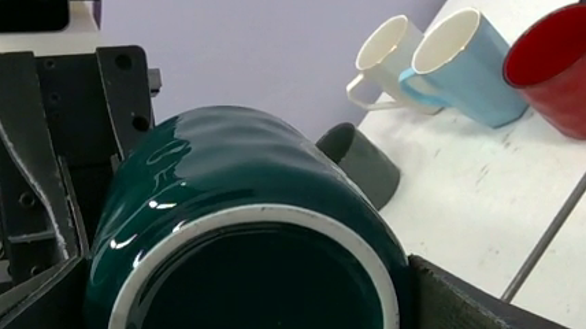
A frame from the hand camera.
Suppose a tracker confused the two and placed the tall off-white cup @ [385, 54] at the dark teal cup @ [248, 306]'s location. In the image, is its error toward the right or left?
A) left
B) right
A) left
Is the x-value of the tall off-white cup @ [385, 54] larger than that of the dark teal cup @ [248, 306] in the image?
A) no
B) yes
B) yes
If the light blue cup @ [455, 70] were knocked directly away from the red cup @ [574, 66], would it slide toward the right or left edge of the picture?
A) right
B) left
B) left
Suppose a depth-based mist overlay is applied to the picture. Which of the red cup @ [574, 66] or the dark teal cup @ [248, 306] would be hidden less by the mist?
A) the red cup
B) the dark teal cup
B) the dark teal cup
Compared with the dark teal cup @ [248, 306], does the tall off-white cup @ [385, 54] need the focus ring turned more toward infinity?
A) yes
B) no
A) yes
